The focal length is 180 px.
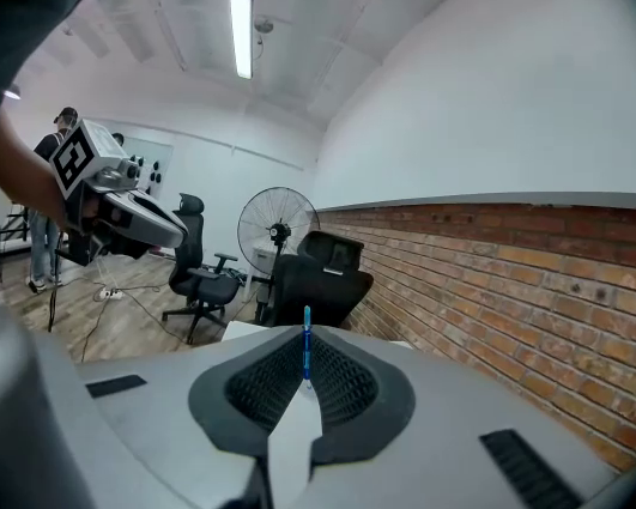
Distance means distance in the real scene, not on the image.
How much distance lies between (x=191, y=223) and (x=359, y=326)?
1653 mm

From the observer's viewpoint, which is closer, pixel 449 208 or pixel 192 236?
pixel 449 208

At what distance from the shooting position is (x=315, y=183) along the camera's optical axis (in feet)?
8.905

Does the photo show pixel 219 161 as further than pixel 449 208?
Yes

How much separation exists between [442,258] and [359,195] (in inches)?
30.91

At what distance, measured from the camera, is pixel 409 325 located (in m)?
0.850

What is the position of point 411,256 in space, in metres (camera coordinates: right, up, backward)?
(0.509, -0.018, -0.937)

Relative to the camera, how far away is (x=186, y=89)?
1971 mm

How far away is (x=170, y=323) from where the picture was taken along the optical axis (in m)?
1.318

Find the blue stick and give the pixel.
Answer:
(307,343)

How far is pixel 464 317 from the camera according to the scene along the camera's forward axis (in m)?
0.599

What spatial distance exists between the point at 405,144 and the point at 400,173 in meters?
0.190

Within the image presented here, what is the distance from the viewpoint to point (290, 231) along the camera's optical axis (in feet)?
5.336

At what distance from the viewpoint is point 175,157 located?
2.276 metres

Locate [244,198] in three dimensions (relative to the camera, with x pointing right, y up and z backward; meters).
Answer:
(-1.208, 0.927, -2.766)

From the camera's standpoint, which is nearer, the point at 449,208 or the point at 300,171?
the point at 449,208

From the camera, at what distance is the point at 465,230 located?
66.3cm

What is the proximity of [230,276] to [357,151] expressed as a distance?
99.13 inches
